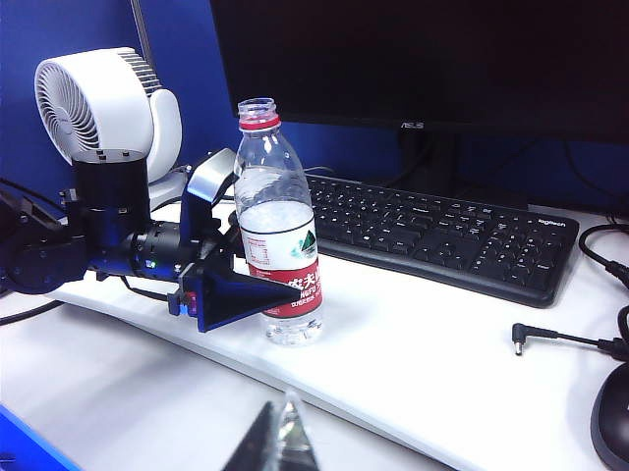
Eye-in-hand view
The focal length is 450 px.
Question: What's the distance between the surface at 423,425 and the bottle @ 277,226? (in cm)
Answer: 18.9

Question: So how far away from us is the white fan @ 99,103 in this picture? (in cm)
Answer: 70.5

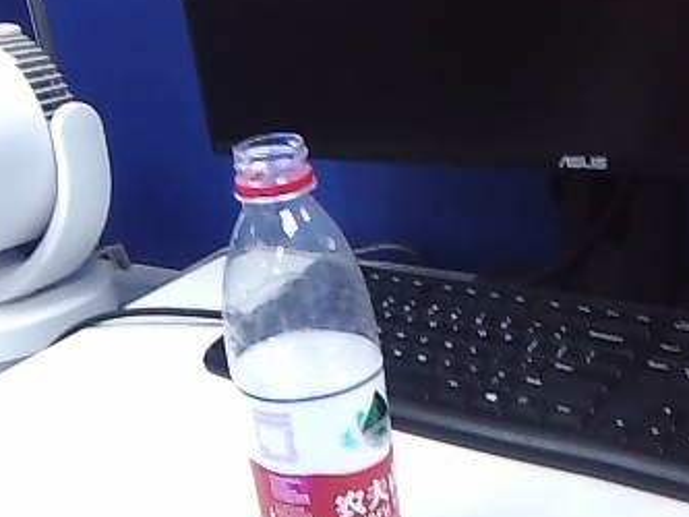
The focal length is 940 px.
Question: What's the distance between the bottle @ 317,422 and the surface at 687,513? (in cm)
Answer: 22.1

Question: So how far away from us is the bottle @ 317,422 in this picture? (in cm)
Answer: 37.2

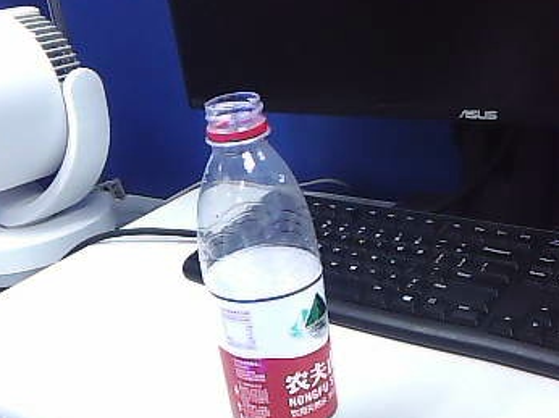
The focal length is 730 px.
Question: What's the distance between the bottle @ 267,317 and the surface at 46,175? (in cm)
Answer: 56.2

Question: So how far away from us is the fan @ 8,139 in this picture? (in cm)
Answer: 77.7

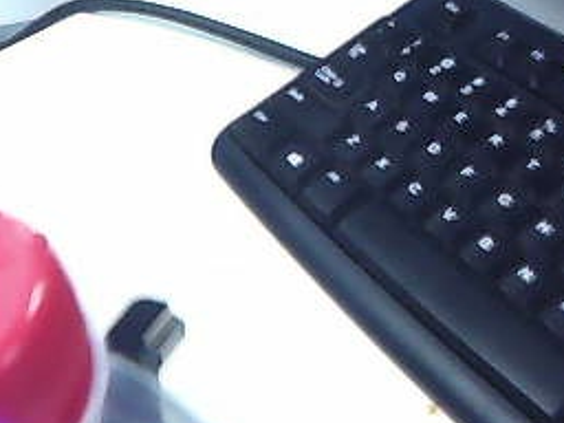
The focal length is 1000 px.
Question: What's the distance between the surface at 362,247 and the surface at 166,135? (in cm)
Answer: 13.0

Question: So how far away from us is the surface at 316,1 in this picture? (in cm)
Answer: 53.8

